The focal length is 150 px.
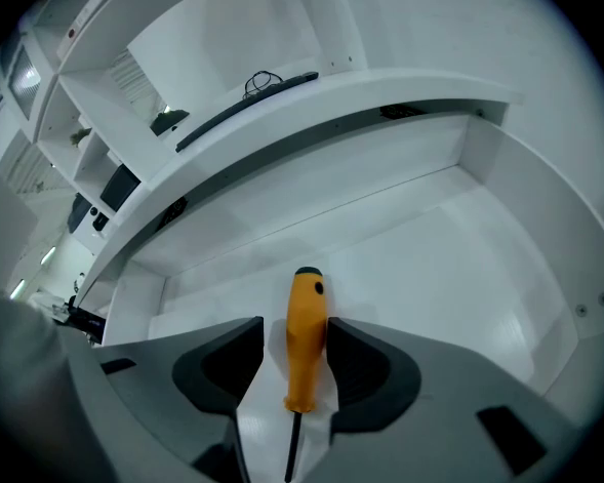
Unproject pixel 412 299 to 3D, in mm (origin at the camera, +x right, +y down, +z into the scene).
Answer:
(88, 46, 104)

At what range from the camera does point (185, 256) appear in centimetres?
18.3

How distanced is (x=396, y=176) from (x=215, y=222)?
0.209 m

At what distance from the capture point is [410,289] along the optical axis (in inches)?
4.27

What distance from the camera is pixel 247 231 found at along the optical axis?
174 mm

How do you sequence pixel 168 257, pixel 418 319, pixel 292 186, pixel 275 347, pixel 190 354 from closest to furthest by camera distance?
pixel 190 354
pixel 418 319
pixel 275 347
pixel 292 186
pixel 168 257

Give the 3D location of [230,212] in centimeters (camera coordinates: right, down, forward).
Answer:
(-7.5, -3.0, 15.1)

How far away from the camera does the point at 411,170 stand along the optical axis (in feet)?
0.495

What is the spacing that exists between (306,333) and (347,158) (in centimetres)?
15.2

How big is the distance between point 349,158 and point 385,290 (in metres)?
0.122

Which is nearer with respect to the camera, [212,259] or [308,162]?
[308,162]

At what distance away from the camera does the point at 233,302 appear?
0.152 metres

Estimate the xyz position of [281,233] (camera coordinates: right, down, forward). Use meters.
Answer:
(-0.024, -0.010, 0.179)

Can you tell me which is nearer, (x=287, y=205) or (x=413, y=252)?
(x=413, y=252)

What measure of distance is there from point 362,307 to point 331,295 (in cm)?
2.7

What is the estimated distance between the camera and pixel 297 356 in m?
0.094

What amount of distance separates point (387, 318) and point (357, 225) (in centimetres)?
9.2

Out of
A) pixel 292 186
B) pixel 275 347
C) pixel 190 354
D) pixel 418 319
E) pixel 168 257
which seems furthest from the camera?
pixel 168 257

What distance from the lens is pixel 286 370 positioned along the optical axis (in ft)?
0.338

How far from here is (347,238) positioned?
0.151m

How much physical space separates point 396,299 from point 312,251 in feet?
0.288

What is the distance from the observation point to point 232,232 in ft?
0.558

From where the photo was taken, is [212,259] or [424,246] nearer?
[424,246]
